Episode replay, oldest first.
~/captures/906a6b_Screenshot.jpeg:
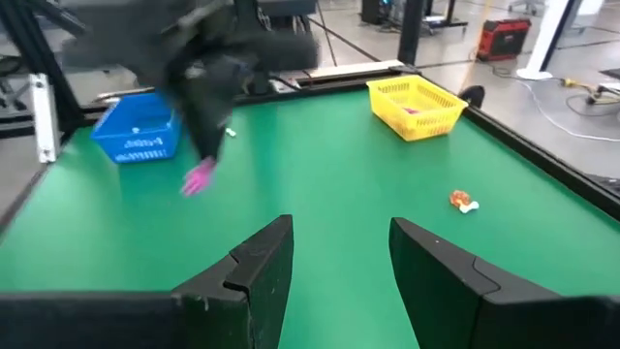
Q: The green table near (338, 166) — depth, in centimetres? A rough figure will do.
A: approximately 48 cm
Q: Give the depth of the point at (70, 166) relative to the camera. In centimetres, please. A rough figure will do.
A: approximately 49 cm
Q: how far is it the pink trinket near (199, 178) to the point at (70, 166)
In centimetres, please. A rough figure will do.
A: approximately 36 cm
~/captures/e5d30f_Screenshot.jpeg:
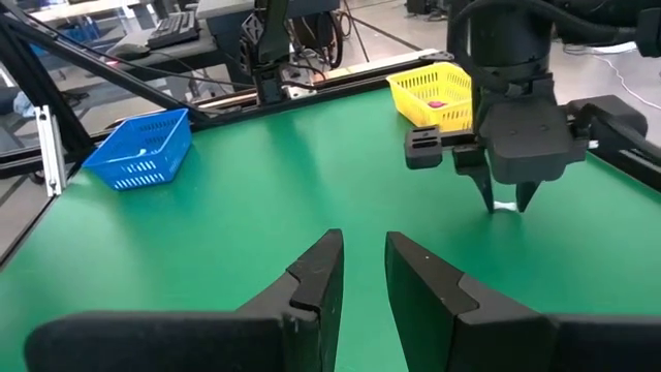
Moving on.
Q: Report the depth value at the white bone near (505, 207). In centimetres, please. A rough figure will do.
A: approximately 35 cm
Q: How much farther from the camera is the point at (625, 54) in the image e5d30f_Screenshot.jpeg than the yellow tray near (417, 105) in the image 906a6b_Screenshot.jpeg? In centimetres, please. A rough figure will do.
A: 201 cm
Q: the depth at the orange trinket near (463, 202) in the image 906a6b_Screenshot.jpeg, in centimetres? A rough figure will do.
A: approximately 39 cm
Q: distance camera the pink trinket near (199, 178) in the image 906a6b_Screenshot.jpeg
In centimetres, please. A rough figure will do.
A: approximately 27 cm
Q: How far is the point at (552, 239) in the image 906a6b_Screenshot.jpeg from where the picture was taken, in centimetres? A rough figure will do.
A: approximately 35 cm
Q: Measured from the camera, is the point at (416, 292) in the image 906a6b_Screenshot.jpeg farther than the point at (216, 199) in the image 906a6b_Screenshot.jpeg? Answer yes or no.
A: no
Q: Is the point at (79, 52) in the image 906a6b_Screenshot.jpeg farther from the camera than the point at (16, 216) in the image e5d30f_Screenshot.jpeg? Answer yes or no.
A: no
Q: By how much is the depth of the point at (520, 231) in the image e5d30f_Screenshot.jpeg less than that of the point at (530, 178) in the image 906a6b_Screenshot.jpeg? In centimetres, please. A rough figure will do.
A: 12 cm
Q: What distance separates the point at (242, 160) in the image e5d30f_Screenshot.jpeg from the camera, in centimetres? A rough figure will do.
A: approximately 52 cm
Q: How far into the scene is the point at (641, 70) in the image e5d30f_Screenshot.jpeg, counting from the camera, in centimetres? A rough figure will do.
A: approximately 233 cm
